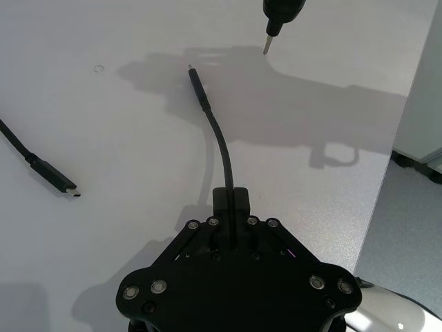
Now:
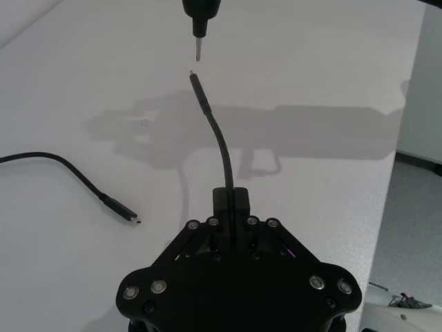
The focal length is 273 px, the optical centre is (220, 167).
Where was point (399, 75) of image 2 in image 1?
[408, 59]
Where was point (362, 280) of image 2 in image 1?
hidden
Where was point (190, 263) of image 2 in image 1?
on the gripper
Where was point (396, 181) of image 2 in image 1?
hidden
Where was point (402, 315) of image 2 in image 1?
hidden
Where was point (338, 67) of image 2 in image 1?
[345, 38]
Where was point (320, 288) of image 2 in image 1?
on the gripper
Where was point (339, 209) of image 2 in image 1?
[327, 204]
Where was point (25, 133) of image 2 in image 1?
out of view
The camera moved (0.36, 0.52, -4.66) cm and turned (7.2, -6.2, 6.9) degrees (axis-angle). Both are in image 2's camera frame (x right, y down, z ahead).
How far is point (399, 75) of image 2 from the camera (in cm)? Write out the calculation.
Same point in image 1: (408, 59)
Lens distortion: small
Corrected for the turn = (408, 59) rotated by (-7.2, 6.2, -6.9) degrees = (431, 66)
Parallax in x = 431 - 399 = 32 px
Pixels from centre = 431 - 220 = 211 px
Depth = (focal length * move right - pixels from centre * move ahead) / parallax = (273 * 0.36 - 211 * (-4.66)) / 32 = (98.28 - (-983.26)) / 32 = 1081.54 / 32 = 33.8 cm
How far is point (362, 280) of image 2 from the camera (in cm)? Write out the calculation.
Same point in image 1: hidden, so can't triangulate
Depth: about 21.5 cm
